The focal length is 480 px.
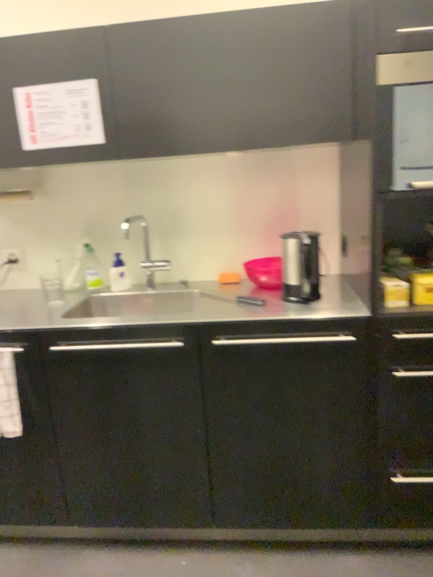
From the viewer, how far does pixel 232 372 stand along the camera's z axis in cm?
161

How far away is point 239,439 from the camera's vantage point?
1675 millimetres

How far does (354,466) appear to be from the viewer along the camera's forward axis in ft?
5.43

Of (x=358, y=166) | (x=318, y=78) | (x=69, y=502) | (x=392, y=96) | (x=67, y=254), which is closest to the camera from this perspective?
(x=392, y=96)

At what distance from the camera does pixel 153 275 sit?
218 centimetres

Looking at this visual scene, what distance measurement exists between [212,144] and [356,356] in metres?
0.88

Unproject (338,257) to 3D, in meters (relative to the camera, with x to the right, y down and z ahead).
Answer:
(0.50, -0.10, 1.96)

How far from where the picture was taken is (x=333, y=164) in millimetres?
2014

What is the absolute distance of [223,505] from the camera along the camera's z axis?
1746mm

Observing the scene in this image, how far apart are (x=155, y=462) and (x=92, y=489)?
11.0 inches

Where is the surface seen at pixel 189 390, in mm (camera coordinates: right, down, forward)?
(-89, 367, 1648)

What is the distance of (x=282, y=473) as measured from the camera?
169cm

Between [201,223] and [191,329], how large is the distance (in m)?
0.67

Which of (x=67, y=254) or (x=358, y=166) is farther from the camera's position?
(x=67, y=254)

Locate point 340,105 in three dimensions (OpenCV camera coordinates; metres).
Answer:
(0.42, -0.59, 1.61)

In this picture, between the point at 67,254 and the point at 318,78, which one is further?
the point at 67,254

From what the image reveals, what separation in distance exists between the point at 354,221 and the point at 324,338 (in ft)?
2.26

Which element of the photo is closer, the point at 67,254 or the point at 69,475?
the point at 69,475

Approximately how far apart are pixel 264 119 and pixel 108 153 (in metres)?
0.57

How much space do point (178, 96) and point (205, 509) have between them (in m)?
1.47

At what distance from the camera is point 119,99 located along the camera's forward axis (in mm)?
1697

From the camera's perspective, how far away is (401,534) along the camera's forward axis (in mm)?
1653

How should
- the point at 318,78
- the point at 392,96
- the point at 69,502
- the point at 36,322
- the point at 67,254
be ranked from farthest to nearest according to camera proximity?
the point at 67,254 → the point at 69,502 → the point at 36,322 → the point at 318,78 → the point at 392,96
